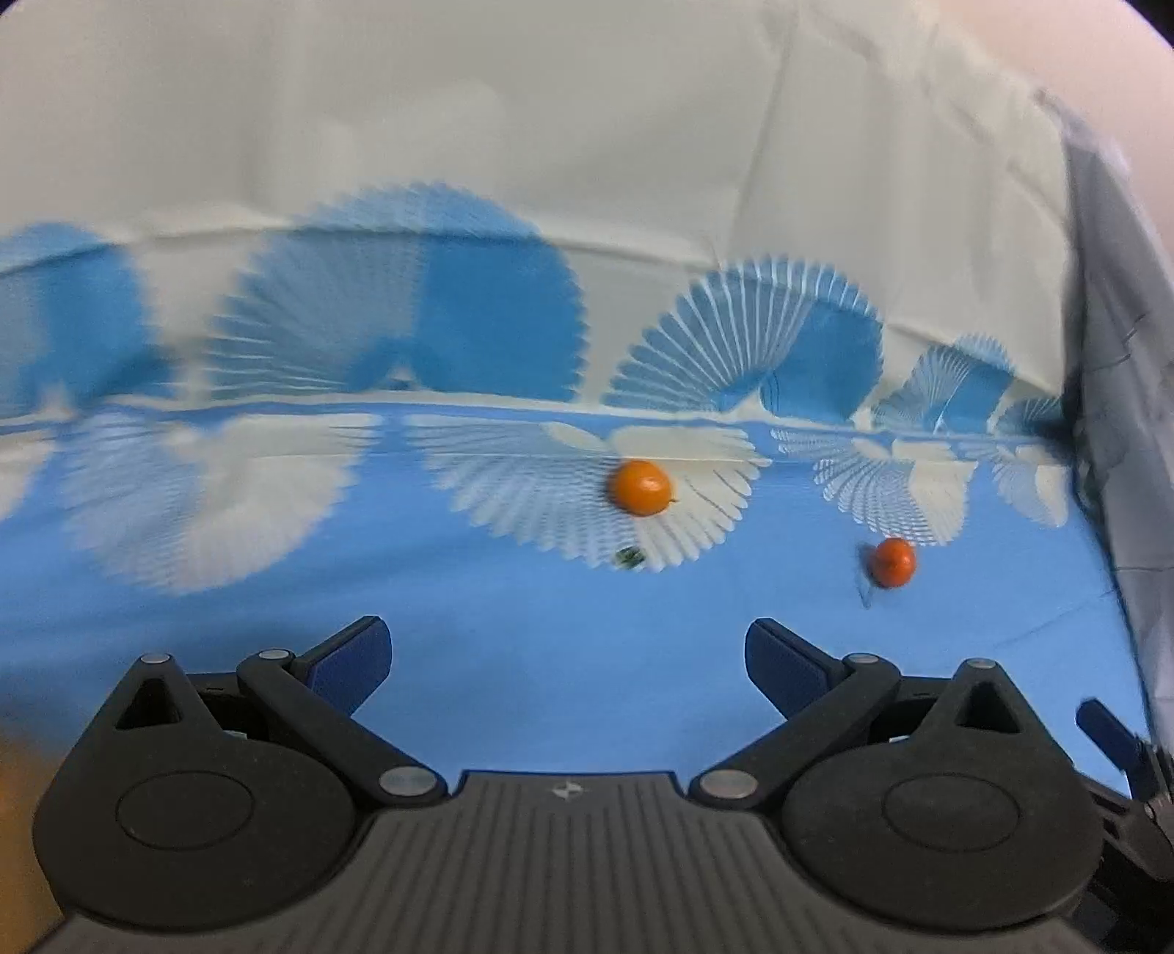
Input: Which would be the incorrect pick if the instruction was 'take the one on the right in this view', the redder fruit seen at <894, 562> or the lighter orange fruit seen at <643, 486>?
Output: The lighter orange fruit
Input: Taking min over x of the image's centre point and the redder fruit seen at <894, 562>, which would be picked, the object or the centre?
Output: The centre
